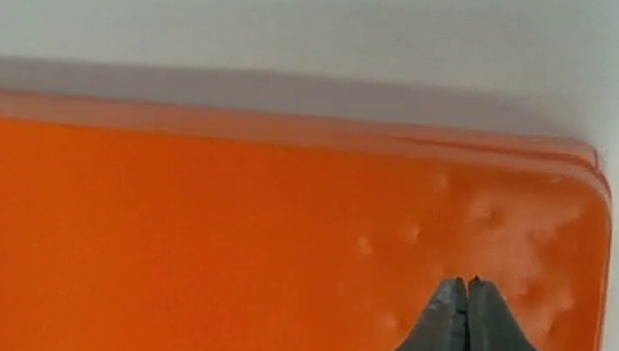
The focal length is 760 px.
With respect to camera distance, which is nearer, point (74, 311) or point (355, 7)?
point (74, 311)

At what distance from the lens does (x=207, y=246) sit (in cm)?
24.0

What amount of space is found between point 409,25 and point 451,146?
62 mm

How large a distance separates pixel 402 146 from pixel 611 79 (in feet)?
0.277

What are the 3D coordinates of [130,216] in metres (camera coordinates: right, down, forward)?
(-0.052, 0.013, 0.248)

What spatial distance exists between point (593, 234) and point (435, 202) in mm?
45

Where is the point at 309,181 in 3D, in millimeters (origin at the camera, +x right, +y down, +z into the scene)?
(1, 2, 226)

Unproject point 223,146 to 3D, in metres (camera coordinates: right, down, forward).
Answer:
(-0.024, -0.008, 0.235)

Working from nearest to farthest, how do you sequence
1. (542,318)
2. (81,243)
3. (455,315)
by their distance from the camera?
1. (455,315)
2. (542,318)
3. (81,243)

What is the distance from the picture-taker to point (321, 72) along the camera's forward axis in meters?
0.290

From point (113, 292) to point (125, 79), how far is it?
9.9 centimetres

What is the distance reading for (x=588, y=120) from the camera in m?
0.258

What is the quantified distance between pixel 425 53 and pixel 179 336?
128 mm

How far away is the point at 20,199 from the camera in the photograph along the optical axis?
26.1 cm

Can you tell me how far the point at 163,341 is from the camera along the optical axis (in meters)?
0.250

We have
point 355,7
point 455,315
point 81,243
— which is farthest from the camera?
point 355,7

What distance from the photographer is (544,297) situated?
0.206m

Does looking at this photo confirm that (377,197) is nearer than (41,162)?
Yes

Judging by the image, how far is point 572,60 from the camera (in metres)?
0.257

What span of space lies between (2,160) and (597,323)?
0.189 m

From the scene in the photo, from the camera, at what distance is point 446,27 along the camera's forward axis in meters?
0.271

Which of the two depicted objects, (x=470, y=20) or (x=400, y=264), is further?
(x=470, y=20)

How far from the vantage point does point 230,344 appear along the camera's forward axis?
24.2 cm
